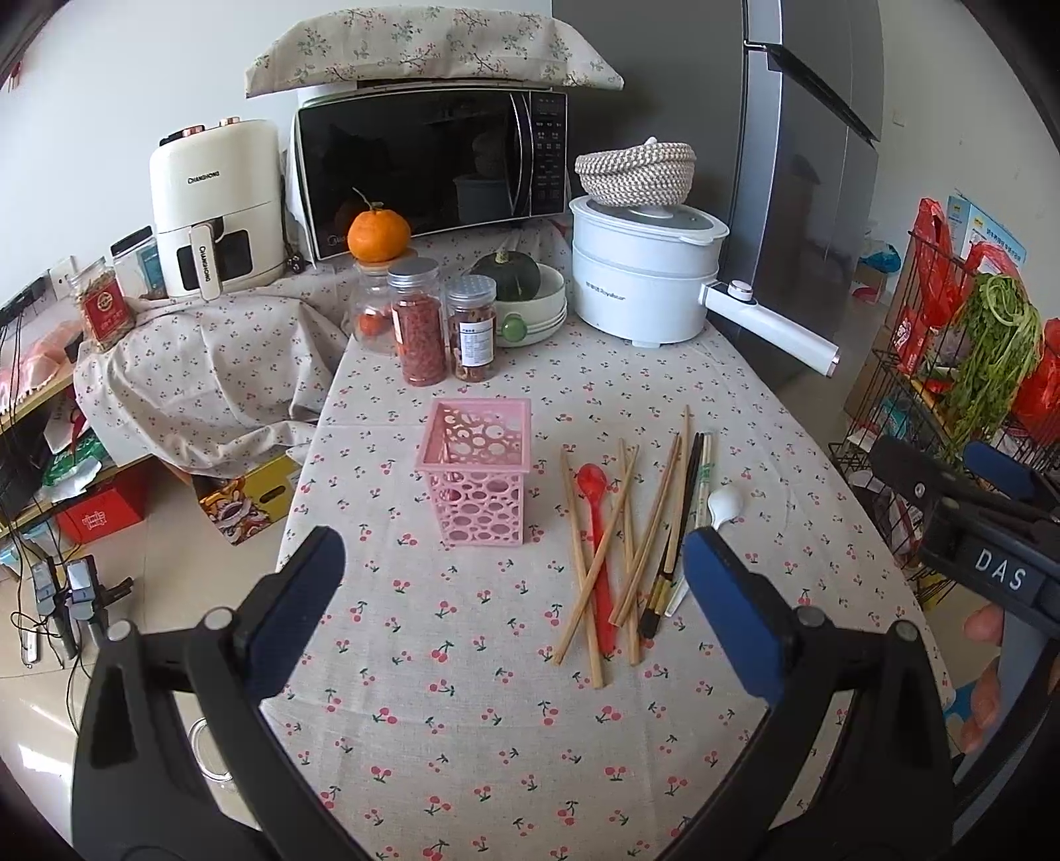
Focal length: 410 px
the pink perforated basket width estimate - 70 mm.
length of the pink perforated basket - 119 mm.
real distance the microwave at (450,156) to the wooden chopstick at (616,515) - 558 mm.
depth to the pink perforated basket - 282 mm.
